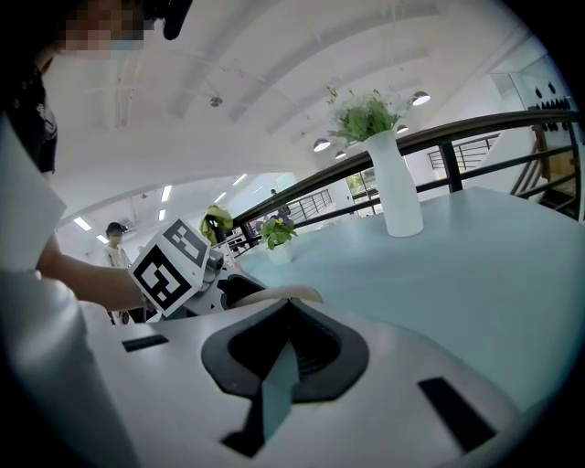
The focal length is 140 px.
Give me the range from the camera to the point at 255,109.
9.3 feet
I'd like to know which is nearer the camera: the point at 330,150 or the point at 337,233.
The point at 337,233
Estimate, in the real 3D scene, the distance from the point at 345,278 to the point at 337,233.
0.9 feet
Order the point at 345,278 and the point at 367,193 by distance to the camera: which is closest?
The point at 345,278
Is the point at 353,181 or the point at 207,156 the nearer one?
The point at 207,156
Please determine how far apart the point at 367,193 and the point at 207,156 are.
22.1 feet
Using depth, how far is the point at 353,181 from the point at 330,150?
6.2 feet
